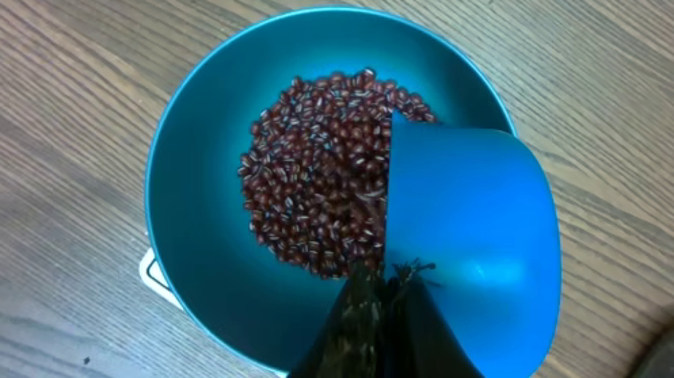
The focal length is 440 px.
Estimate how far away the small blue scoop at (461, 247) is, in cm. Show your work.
Actual size: about 4.4 cm
Endpoints: (387, 244), (559, 252)
Apparent size = sqrt((559 - 387)^2 + (252 - 244)^2) = 172 px
Depth = focal length * actual size / apparent size = 440 * 4.4 / 172 = 11.3 cm
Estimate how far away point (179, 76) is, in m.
0.284
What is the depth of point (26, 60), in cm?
27.8
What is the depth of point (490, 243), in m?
0.108
